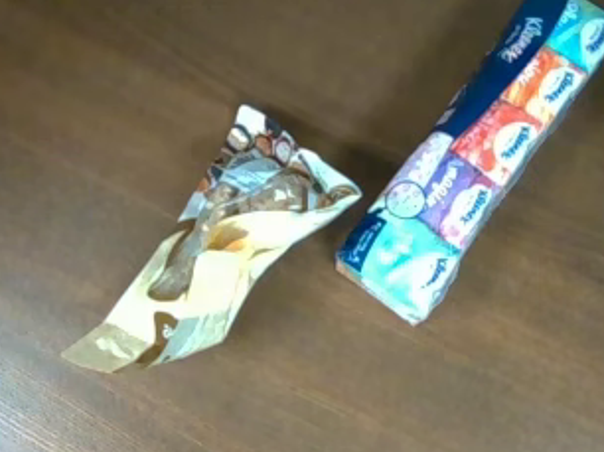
At what distance from the camera does the gold snack wrapper appear?
A: 4.1 centimetres
B: 43.2 centimetres
C: 9.0 centimetres
D: 19.7 centimetres
Answer: B
To pick up the colourful tissue pack, how wide is it across?
A: 9.7 centimetres
B: 6.7 centimetres
C: 4.6 centimetres
Answer: B
Compute the depth of the colourful tissue pack in camera coordinates.
A: 41.9 centimetres
B: 25.9 centimetres
C: 16.0 centimetres
Answer: A
